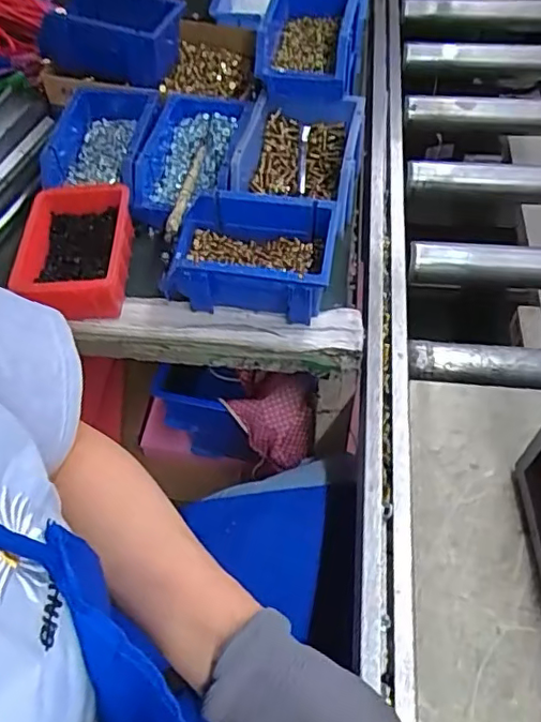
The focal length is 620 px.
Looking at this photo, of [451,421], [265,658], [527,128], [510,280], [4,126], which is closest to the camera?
[265,658]

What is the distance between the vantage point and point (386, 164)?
0.776 m

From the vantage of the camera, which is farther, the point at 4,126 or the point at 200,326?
the point at 4,126

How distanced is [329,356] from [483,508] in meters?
0.188

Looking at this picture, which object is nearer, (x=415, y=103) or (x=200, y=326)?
(x=200, y=326)

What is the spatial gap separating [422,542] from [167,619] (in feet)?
0.765

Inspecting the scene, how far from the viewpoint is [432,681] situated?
1.449 ft

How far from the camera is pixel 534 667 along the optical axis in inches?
17.49

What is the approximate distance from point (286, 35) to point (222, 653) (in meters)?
0.695

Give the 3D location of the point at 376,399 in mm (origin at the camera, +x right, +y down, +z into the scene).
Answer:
(99, 35, 573)

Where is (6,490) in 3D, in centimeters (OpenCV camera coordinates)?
(-11.2, 5.5, 26.3)

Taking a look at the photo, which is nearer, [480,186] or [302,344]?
[302,344]

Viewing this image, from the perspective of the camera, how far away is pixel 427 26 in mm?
1063

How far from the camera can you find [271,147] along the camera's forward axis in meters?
0.693

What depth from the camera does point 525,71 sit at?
3.096 ft

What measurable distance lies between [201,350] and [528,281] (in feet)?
1.278

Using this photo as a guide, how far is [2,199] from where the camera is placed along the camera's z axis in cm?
71.9

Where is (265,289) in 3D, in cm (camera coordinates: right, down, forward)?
(-0.5, -7.0, 60.3)

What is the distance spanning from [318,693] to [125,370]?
2.466ft

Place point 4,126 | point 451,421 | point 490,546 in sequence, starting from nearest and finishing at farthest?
point 490,546 → point 451,421 → point 4,126

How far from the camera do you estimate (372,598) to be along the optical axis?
0.478 metres

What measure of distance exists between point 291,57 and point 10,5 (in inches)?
17.15

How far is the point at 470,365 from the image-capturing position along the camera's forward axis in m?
0.616
